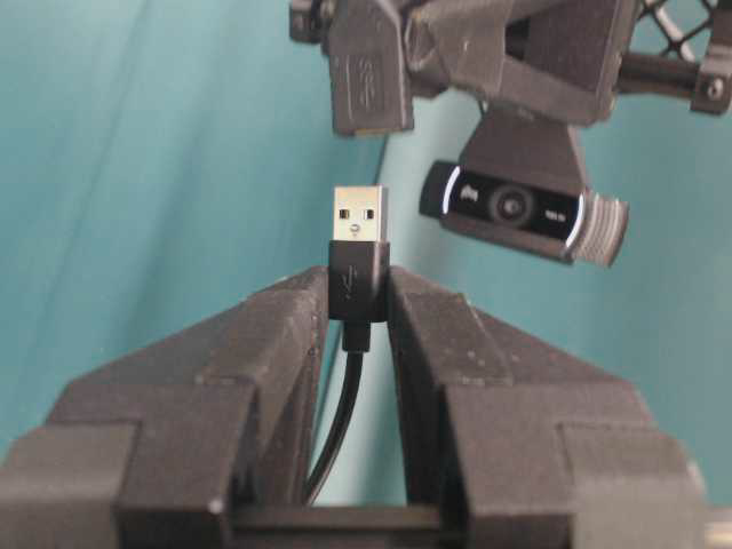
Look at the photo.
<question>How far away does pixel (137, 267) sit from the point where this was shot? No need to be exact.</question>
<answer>37 cm.</answer>
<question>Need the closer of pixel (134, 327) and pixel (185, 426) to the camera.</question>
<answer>Pixel (185, 426).</answer>
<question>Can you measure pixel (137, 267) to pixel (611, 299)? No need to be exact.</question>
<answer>40 cm.</answer>
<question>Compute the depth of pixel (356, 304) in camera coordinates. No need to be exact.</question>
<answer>16 cm.</answer>
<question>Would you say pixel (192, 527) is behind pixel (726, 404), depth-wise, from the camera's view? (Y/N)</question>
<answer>N.</answer>
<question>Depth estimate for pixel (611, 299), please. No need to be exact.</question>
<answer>61 cm.</answer>
